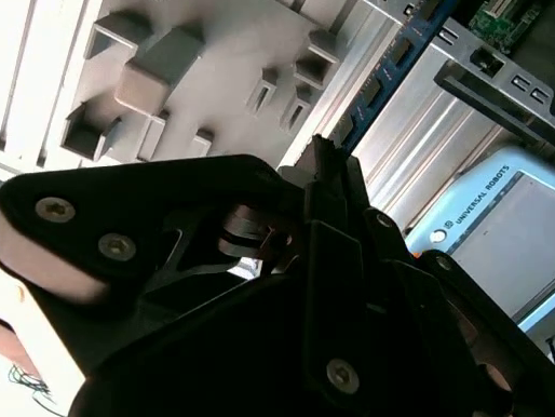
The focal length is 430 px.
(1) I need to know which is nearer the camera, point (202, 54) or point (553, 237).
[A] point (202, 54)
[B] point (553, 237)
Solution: A
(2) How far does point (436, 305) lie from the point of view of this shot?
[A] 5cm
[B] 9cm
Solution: B
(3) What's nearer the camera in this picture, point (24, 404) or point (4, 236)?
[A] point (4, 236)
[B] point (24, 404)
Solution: A
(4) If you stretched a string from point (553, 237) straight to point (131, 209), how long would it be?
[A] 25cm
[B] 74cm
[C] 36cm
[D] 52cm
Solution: D
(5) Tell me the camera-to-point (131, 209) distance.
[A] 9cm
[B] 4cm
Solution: A
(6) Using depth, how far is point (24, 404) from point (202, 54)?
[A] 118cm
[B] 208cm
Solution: B
